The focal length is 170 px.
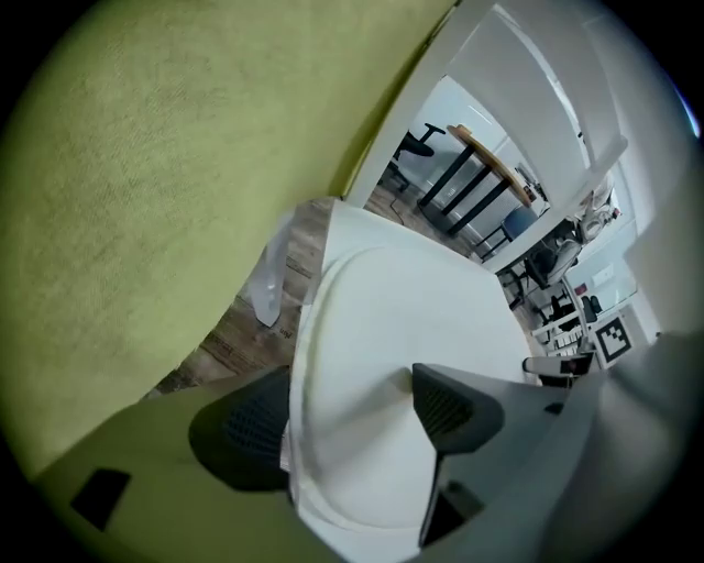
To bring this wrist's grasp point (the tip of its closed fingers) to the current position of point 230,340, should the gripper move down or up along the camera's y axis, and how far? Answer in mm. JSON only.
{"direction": "down", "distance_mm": 137}

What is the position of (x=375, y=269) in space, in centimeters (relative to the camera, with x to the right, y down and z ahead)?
(1.9, -1.0, 12.4)

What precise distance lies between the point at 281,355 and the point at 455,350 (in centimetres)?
54.9

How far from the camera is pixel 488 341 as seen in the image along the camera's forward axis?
0.134 meters

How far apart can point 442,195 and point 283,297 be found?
2219mm

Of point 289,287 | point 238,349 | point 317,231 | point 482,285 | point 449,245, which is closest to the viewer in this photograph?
point 482,285

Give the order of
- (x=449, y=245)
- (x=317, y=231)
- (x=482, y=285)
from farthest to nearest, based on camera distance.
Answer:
(x=449, y=245) → (x=317, y=231) → (x=482, y=285)

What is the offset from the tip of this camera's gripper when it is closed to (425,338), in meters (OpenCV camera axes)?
(0.047, -0.013, 0.003)

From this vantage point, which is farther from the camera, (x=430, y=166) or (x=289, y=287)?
(x=430, y=166)

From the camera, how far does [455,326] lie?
0.127m

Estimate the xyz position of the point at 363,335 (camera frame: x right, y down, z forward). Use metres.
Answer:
(0.008, 0.033, 0.101)

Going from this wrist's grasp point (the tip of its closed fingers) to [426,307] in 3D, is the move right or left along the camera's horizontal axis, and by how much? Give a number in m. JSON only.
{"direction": "right", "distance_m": 0.052}

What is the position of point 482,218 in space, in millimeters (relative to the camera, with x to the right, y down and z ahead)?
(1738, -865, 1772)

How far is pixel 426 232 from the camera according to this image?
127.0 centimetres

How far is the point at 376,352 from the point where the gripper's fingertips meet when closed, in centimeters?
1.7

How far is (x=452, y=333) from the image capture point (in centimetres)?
12.2

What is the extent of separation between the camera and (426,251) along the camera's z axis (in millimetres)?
158

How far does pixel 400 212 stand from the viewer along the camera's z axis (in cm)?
125.1

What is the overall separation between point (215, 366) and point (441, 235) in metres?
1.748

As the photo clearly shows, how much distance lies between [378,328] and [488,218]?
2574 mm

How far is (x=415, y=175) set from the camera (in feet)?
5.983

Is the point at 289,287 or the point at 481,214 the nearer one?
the point at 289,287

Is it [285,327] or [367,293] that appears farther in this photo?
[285,327]

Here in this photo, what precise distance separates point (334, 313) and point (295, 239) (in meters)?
0.696

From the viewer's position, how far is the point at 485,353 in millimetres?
126

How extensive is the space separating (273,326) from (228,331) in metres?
0.158

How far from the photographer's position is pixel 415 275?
0.444ft
